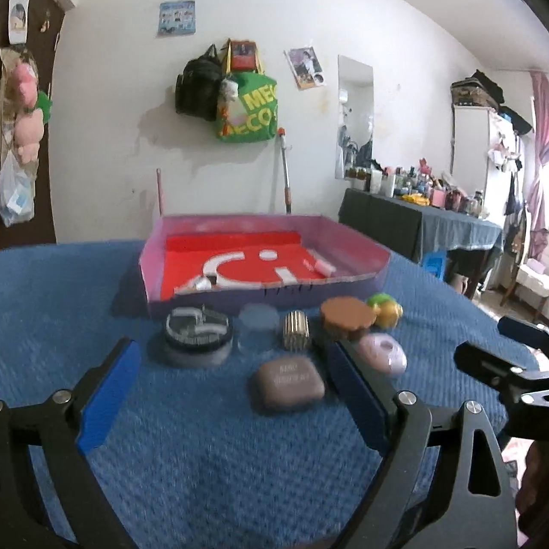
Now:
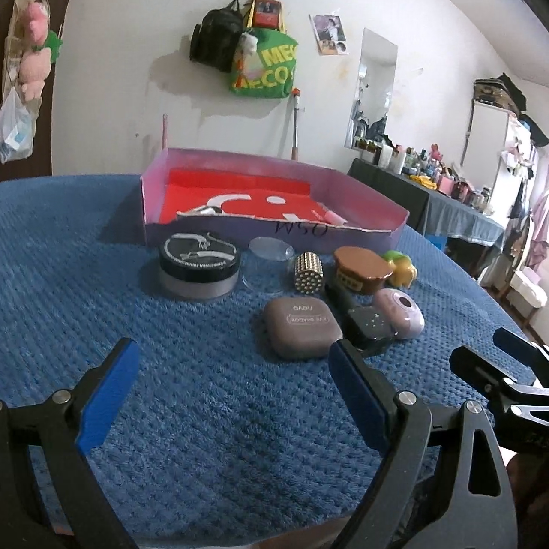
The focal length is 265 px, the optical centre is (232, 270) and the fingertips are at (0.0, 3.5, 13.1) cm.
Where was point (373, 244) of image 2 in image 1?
[359, 290]
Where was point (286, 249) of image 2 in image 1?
[274, 311]
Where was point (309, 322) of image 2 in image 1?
[294, 382]
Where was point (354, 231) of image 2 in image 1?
[338, 284]
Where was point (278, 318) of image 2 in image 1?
[267, 381]
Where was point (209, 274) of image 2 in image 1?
[207, 348]
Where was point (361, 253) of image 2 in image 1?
[346, 304]
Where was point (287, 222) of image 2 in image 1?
[275, 286]
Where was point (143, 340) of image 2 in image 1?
[156, 406]
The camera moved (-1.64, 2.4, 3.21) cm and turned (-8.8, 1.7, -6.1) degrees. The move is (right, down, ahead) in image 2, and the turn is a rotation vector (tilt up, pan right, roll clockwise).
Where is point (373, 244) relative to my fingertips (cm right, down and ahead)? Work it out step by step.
In image 1: (359, 290)
Lens distortion: too large to triangulate
Depth by eye: about 28.6 cm
Right of the camera: about 17.0 cm
Down from the camera: about -3.2 cm
Offset = (right, down, depth) - fingertips = (17.0, -3.2, 28.6) - (0.0, 3.5, 13.1) = (17.0, -6.7, 15.5) cm
If I closed now, would that point be between the fingertips? no
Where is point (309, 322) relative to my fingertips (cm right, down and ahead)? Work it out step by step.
In image 1: (294, 382)
Lens distortion: noticeable, but triangulation still works here
Without the rotation = (294, 382) rotated by (8.8, -1.7, 6.1) degrees = (273, 341)
Shift in x = 273 - 309 = -36 px
Pixels from centre = 273 - 232 = 41 px
Depth = (focal length * move right - pixels from centre * move ahead) / shift = (265 * (-1.64) - 41 * 3.21) / (-36) = (-434.6 - 131.61) / (-36) = -566.21 / (-36) = 15.7 cm
Right of the camera: about 4.8 cm
Down from the camera: about 3.3 cm
Offset = (right, down, depth) - fingertips = (4.8, 3.3, 15.7) - (0.0, 3.5, 13.1) = (4.8, -0.2, 2.6) cm
If I closed now, would that point be between the fingertips? no
